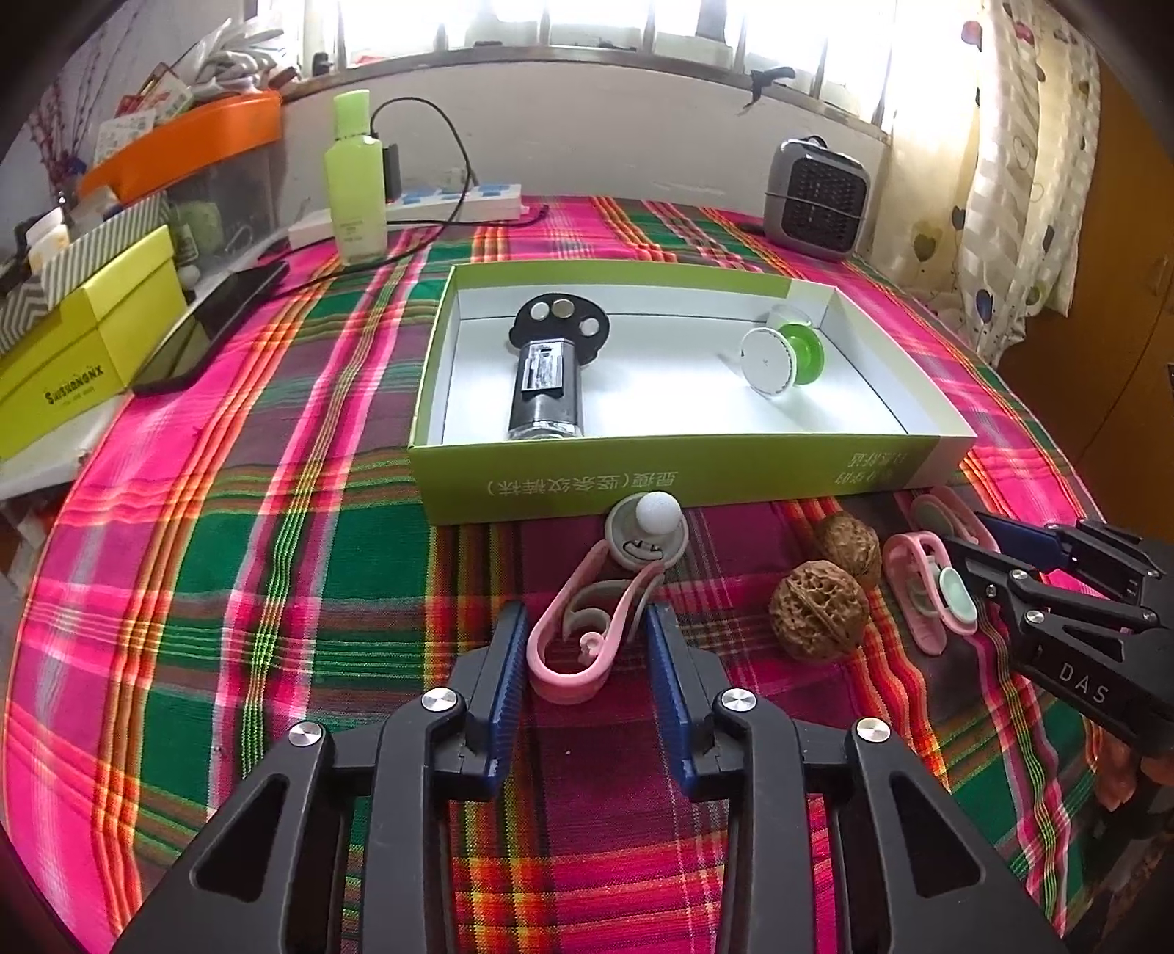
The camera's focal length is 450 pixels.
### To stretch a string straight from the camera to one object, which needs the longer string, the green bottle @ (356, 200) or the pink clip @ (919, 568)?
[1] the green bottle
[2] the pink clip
1

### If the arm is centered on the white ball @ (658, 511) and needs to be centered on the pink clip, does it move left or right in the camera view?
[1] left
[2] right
2

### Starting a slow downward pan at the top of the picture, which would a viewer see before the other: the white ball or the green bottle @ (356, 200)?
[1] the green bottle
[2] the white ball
1

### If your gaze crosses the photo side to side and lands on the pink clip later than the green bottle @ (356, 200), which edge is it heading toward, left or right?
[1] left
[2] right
2

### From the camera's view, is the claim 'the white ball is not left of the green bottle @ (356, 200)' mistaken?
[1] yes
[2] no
2

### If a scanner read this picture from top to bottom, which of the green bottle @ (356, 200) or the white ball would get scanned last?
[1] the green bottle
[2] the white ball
2

